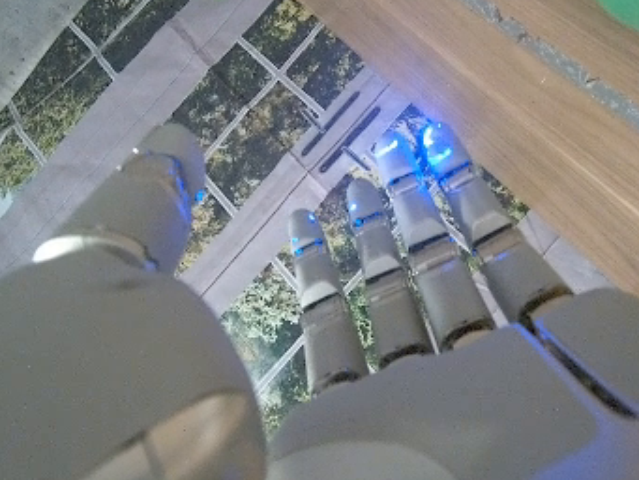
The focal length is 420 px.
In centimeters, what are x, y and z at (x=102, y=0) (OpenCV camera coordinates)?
(-42.5, -44.1, 95.3)

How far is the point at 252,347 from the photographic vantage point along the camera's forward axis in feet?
1.951

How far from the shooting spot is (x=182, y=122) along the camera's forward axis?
76.8 centimetres

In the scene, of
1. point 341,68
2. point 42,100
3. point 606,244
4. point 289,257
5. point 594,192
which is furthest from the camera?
point 42,100

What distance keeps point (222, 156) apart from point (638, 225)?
587 mm

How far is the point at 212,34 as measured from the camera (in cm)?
80.2

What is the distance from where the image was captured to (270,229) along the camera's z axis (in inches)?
25.17

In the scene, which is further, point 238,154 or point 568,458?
point 238,154

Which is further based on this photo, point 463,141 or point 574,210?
point 463,141

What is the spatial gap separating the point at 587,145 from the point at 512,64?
8.6 centimetres

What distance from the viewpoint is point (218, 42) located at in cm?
79.1

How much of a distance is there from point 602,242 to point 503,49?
8.70 inches

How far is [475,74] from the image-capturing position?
1.275 feet

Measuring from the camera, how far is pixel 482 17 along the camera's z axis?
31.9 centimetres

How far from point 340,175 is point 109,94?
0.501 m

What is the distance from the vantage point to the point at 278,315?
593mm

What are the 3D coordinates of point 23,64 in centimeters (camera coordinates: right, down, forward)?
(-58.5, -32.4, 98.4)

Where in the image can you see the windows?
(270, 113)
